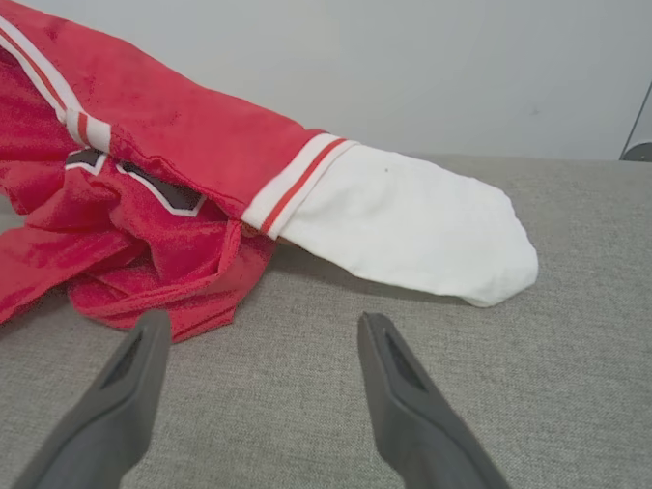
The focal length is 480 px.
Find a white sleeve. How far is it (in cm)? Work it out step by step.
Location: (398, 219)
Edge pixels: (306, 196), (536, 257)
Size in pixels = √((536 − 306)² + (257 − 196)²) = 238 px
Actual size ≈ 11.0 cm
Distance = focal length × actual size / size in pixels = 480 × 11.0 / 238 = 22.2 cm
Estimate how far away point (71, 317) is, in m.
0.240
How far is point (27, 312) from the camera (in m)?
0.247
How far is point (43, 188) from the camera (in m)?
0.251
